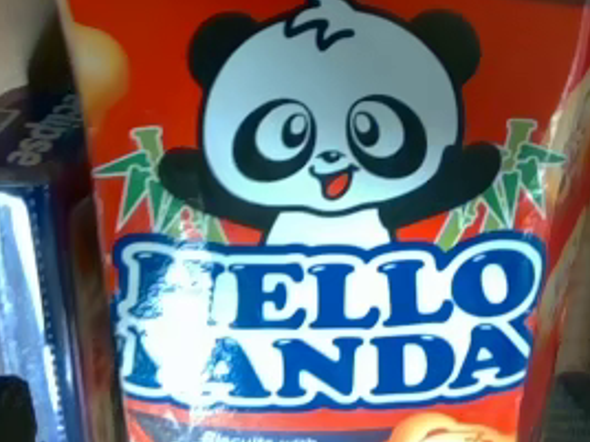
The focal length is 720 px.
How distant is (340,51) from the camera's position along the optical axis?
79 millimetres

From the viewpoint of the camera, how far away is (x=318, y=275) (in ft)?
0.30

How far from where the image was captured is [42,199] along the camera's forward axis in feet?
0.32

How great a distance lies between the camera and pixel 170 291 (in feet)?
0.31

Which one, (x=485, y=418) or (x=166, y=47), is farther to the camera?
(x=485, y=418)

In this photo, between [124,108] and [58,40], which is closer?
[124,108]

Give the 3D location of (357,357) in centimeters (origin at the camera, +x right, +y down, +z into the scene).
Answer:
(0.8, 1.8, 9.9)

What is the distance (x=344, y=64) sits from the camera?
8.0cm

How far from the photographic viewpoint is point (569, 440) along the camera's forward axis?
3.57 inches

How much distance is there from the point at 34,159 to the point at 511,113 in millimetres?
66

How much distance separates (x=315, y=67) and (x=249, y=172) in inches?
0.60

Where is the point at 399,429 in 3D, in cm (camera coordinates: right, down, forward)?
(1.5, 3.0, 10.6)

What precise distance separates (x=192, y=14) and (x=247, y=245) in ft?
0.10

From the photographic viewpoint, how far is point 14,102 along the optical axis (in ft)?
0.39

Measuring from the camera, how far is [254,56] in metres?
0.08

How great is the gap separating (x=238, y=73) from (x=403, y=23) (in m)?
0.02

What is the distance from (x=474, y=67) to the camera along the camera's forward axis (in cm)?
8.1

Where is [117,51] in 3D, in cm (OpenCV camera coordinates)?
(-2.0, -1.9, 8.0)

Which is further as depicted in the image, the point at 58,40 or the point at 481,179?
the point at 58,40

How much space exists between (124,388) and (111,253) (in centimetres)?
2.3

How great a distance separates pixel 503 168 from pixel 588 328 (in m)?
0.07
